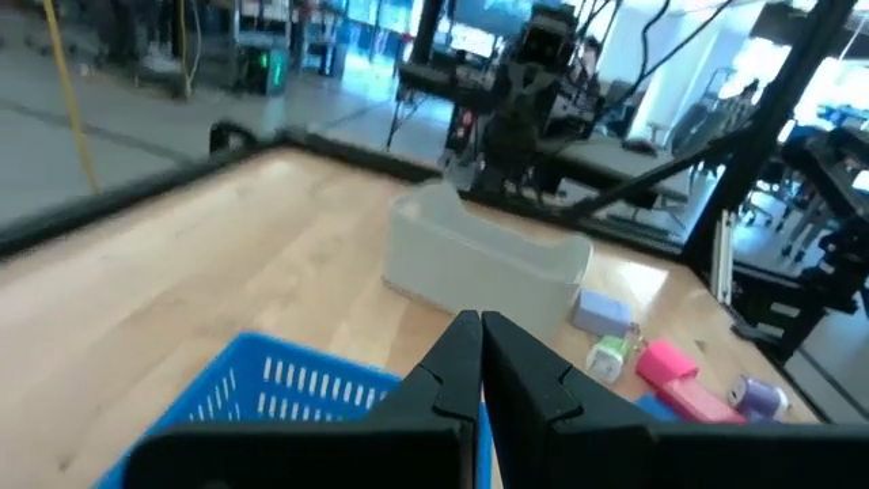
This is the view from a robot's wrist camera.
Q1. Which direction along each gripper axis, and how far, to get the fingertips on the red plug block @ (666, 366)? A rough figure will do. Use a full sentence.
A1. Using the gripper's own axes, the move from the fingertips to the red plug block @ (666, 366) is 8 inches to the right, 7 inches down and 10 inches forward.

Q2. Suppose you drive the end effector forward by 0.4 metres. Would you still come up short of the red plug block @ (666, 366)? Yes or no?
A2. No

